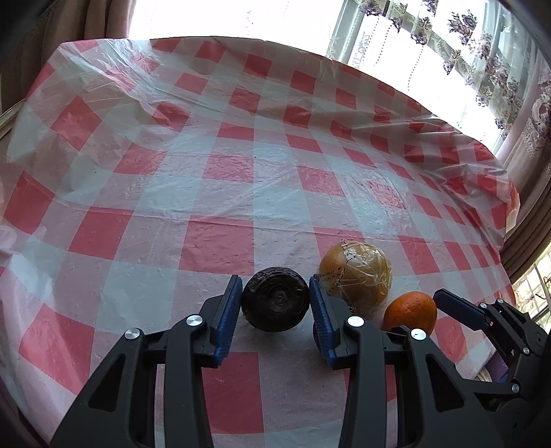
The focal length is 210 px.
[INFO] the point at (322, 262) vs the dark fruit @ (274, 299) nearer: the dark fruit @ (274, 299)
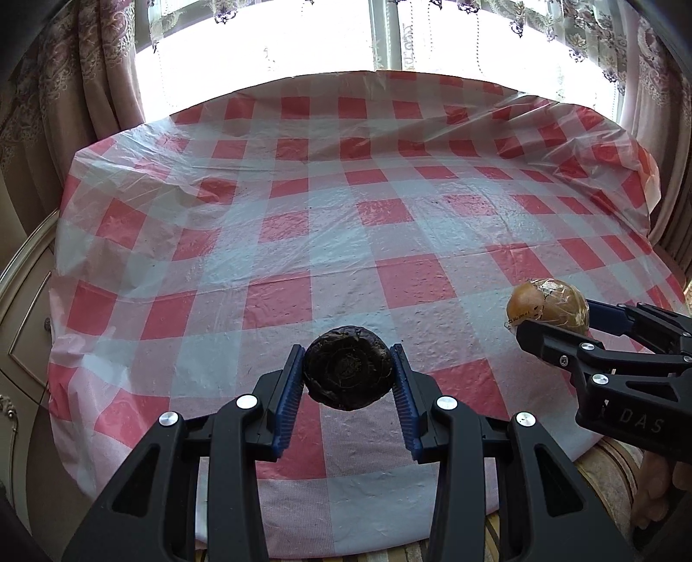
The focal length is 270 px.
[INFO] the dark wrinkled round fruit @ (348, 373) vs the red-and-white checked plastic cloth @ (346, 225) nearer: the dark wrinkled round fruit
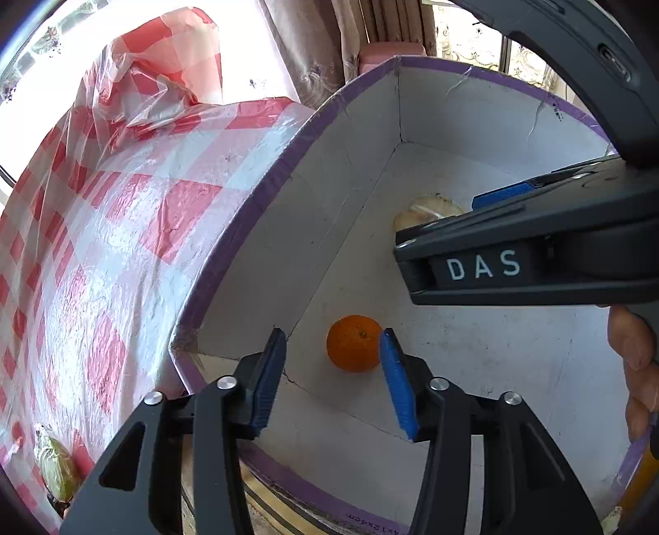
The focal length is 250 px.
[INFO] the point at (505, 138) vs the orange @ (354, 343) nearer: the orange @ (354, 343)
